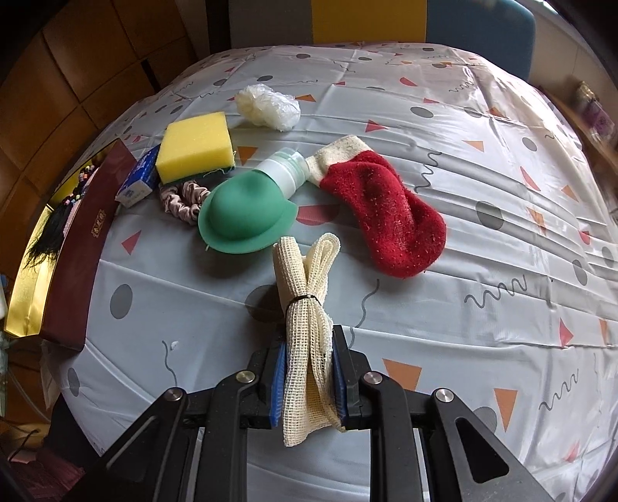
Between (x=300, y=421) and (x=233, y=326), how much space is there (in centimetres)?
8.2

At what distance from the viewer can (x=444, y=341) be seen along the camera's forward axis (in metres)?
0.127

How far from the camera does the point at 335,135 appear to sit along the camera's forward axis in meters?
0.215

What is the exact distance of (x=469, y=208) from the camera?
0.536 ft

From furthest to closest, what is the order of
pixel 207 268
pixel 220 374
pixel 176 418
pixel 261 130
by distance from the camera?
pixel 261 130
pixel 207 268
pixel 220 374
pixel 176 418

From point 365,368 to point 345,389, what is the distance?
0.016 meters

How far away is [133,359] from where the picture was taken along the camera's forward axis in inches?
5.44

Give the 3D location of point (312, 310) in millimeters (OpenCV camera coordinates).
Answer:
(2, 17, 100)

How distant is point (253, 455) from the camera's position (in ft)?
0.354

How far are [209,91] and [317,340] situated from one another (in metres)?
0.485

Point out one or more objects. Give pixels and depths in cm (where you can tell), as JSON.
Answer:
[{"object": "pink fabric scrunchie", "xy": [182, 201], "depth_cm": 18.9}, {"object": "black band", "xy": [303, 297]}, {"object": "crumpled clear plastic bag", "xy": [269, 104]}, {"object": "cream cuff", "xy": [338, 150], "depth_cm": 19.1}, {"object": "patterned grey table", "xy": [483, 193], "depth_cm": 16.8}, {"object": "small blue-and-white carton", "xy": [137, 182], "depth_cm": 18.5}]

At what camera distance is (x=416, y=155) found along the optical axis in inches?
7.59

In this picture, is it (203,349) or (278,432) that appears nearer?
(278,432)

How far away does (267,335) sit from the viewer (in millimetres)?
141

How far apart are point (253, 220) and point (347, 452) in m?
0.154

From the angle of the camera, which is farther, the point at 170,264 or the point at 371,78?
the point at 371,78

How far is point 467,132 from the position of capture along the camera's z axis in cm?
20.7

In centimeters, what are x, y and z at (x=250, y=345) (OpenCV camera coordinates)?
(-3.5, 4.7, 13.9)
